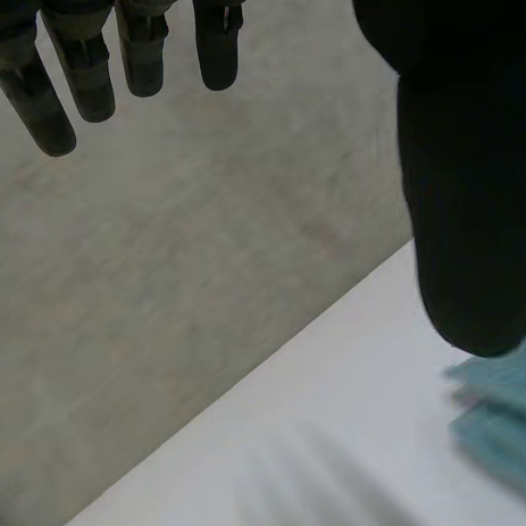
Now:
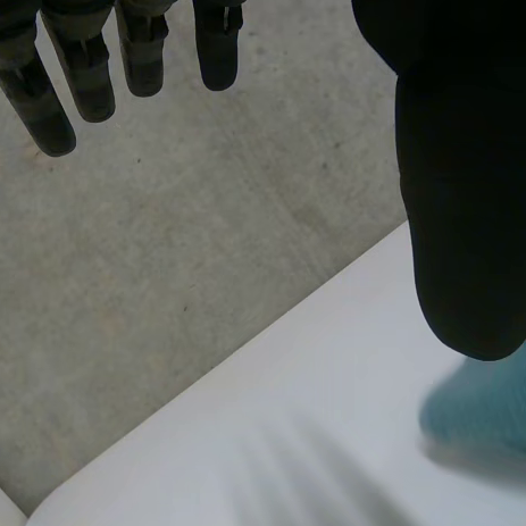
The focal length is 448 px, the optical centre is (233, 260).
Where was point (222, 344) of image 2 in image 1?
[231, 368]
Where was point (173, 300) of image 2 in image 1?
[178, 322]
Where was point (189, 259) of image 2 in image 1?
[194, 279]
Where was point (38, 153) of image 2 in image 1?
[34, 175]
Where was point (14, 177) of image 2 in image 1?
[10, 199]
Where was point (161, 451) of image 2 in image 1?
[170, 486]
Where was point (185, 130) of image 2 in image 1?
[188, 145]
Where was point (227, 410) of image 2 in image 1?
[240, 440]
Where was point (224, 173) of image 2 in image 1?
[229, 188]
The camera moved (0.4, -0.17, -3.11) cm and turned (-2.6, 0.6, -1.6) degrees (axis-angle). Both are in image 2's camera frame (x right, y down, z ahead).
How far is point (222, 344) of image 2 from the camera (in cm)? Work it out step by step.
In image 1: (231, 368)
Lens distortion: small
Corrected for the turn = (231, 368) rotated by (2.6, -0.6, 1.6) degrees = (224, 347)
Parallax in y = 347 - 344 = 3 px, too small to triangulate
Depth ≈ 69.0 cm
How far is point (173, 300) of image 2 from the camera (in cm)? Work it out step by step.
In image 1: (178, 322)
Lens distortion: small
Corrected for the turn = (178, 322) rotated by (2.6, -0.6, 1.6) degrees = (172, 300)
Parallax in x = 172 - 173 = -1 px, too small to triangulate
Depth ≈ 67.0 cm
